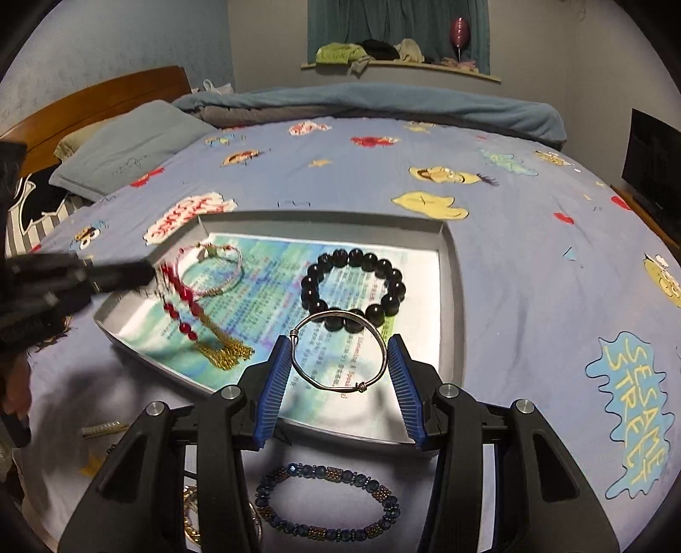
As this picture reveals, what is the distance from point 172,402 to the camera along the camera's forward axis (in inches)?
5.63

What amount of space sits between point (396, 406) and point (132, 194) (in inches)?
28.12

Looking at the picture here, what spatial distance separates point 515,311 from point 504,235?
4.72 inches

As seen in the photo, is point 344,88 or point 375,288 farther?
point 344,88

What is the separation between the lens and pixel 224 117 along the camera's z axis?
3.119ft

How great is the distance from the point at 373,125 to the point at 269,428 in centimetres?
90.9

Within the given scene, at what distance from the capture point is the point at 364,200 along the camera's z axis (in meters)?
0.337

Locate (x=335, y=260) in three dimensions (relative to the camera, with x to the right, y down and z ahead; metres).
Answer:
(-0.001, -0.017, 0.233)

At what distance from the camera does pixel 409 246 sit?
243 mm

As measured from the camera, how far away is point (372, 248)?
0.249 metres

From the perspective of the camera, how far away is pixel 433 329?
175mm

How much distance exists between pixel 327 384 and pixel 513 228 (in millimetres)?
279

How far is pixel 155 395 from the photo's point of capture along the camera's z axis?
0.480 ft

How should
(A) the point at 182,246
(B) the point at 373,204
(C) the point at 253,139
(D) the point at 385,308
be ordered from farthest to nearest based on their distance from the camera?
(C) the point at 253,139 > (B) the point at 373,204 > (A) the point at 182,246 > (D) the point at 385,308

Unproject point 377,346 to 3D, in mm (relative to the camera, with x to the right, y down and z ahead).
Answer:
(27, 46, 172)

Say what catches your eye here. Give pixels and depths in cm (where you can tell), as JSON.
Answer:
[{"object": "bedspread", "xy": [532, 298], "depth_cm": 18.1}, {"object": "silver bangle", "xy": [341, 353]}, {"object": "red bead strand", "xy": [185, 294]}]

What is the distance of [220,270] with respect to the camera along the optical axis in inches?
9.98

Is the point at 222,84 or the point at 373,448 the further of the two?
the point at 222,84
